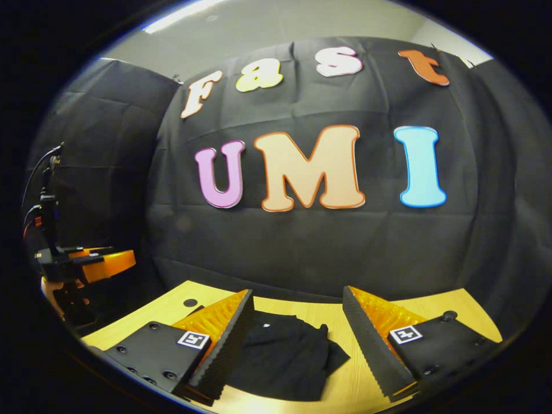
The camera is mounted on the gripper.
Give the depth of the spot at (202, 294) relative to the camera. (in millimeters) 573 mm
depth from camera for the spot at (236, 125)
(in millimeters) 709 mm
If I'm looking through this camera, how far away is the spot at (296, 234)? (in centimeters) 63.0 cm
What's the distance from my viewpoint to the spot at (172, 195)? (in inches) 33.6 in
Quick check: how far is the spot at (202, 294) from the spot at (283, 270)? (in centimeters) 31.8 cm
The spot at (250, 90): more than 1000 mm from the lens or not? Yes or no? no
